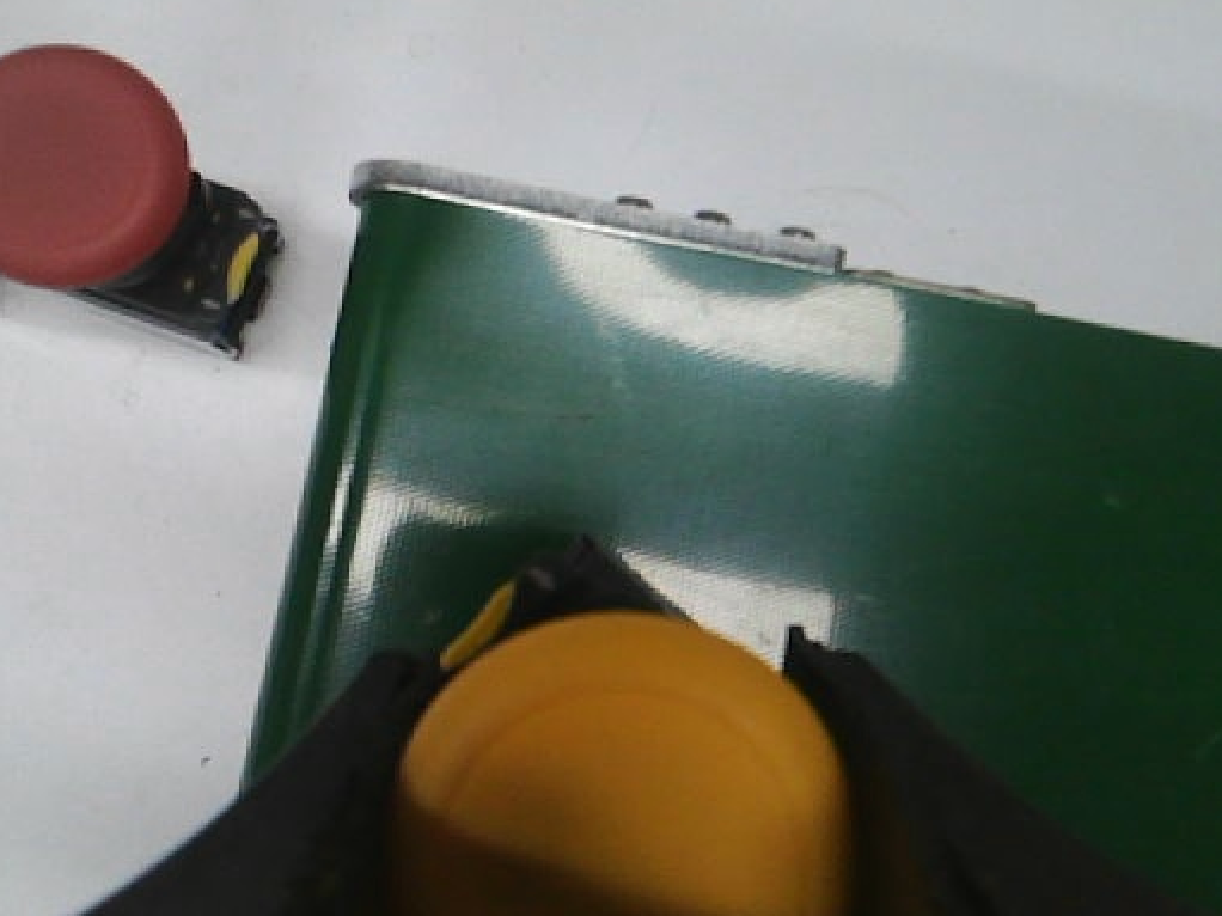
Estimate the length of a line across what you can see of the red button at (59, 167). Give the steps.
Real size ~ 3.7 cm
Edges: (59, 46), (59, 285)
Size in pixels = 285 - 46 = 239 px
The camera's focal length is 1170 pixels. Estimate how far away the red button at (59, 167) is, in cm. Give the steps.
Depth = focal length * real size / size in pixels = 1170 * 3.7 / 239 = 18.1 cm
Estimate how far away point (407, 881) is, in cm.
9.6
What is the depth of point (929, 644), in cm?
18.7
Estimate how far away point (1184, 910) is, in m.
0.075
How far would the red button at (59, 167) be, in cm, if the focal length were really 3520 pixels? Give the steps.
Depth = focal length * real size / size in pixels = 3520 * 3.7 / 239 = 54.5 cm
